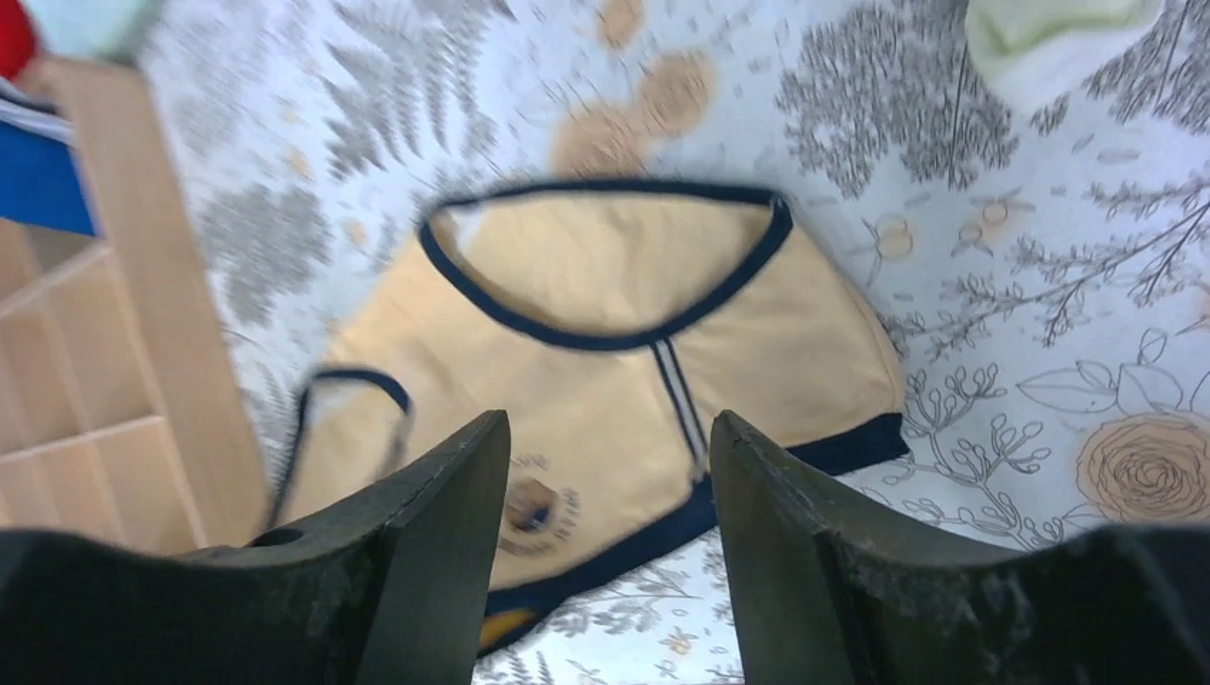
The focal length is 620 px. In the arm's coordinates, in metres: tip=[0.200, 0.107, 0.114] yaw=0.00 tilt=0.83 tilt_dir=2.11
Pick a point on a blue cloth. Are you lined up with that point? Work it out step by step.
Blue cloth: pixel (39, 181)
Spot straight below the gripper: (744, 350)
Gap right in the picture ~ -0.427 m
Gap up in the picture ~ 0.080 m
Picture right, in the arm's axes = (cos(yaw), sin(yaw)) = (cos(0.00), sin(0.00)) = (1.000, 0.000)
Picture up, in the arm's axes = (-sin(yaw), cos(yaw)) = (0.000, 1.000)
Move = gap right * picture right + gap up * picture up = -0.427 * (1.000, 0.000) + 0.080 * (0.000, 1.000) = (-0.427, 0.080) m
Goal = tip + move = (0.200, 0.107) + (-0.427, 0.080) = (-0.227, 0.187) m
Length of the move = sqrt((-0.427)**2 + 0.080**2) = 0.434 m
Lined up (within 0.02 m)? 0.434 >= 0.02, so no
